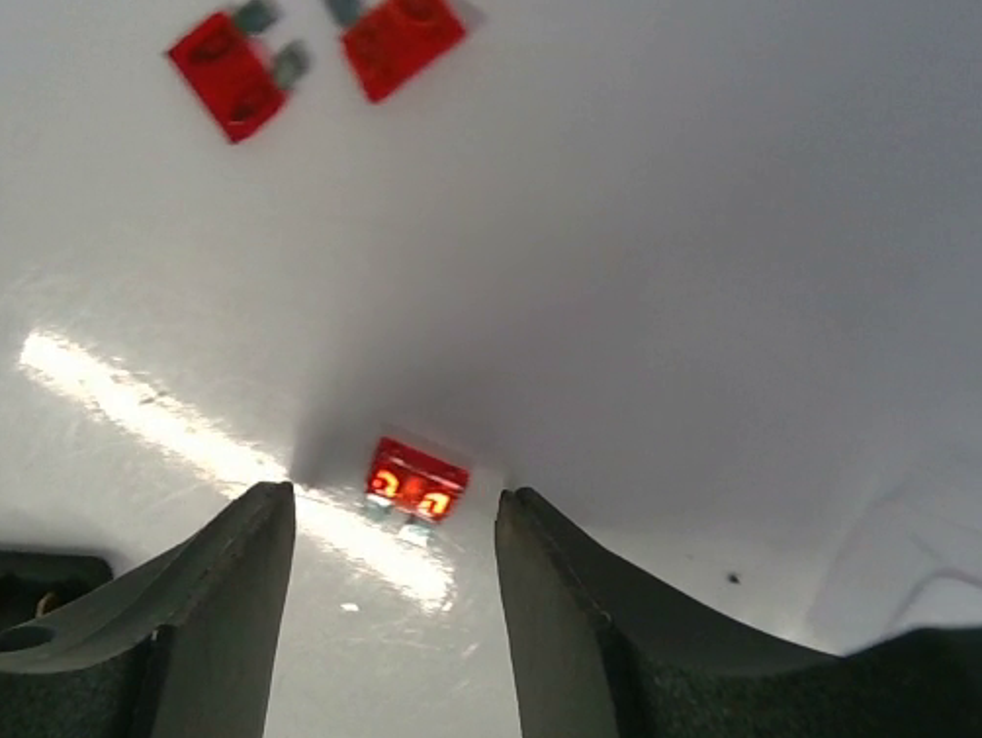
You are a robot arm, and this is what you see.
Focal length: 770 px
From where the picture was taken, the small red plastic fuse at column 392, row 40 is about 12.3 centimetres away.
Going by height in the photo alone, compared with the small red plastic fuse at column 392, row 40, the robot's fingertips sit lower.
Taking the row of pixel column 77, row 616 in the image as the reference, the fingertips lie above it.
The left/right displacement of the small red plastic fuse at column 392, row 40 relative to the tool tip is 0.3 centimetres to the right.
